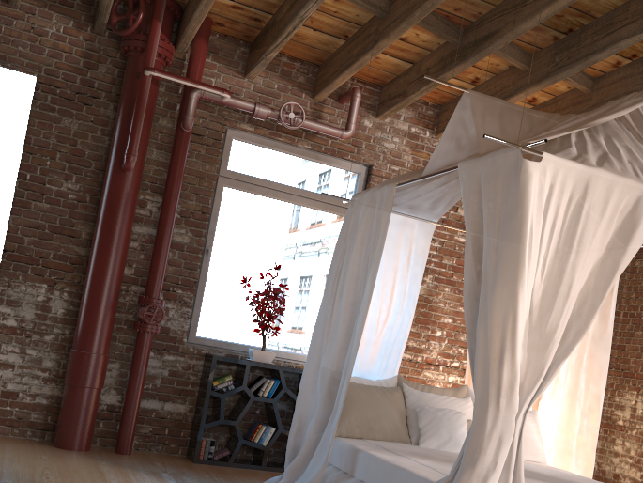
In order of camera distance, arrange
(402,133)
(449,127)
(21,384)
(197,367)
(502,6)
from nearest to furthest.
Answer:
(449,127) < (502,6) < (21,384) < (197,367) < (402,133)

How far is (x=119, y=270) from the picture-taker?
6.32m

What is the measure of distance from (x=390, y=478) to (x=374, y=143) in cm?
366

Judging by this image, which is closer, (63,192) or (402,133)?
(63,192)

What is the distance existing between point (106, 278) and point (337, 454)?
2250mm

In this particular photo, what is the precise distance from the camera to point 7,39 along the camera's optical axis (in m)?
6.46

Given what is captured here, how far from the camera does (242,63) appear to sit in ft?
23.0

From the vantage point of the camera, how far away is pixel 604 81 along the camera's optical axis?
20.5 feet

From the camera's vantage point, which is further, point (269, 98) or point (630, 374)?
point (630, 374)

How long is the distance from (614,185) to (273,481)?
307cm

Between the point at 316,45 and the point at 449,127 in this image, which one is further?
the point at 316,45

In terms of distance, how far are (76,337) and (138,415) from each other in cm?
74

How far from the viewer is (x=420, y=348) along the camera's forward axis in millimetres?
7374

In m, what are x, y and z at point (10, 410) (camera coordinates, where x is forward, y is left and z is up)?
(6.27, 2.28, -1.25)

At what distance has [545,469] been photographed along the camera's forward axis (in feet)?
17.5

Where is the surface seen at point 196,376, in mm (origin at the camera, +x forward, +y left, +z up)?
(6715, 998, -1085)

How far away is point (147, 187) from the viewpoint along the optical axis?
6.70 m

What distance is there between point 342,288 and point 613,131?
6.53 feet

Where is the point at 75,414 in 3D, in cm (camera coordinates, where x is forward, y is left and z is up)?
(611, 177, -126)

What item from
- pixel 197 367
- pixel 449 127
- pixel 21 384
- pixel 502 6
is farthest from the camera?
pixel 197 367

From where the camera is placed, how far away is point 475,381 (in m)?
3.76

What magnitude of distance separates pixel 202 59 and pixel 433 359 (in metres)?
3.19

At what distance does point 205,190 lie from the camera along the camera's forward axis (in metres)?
6.84
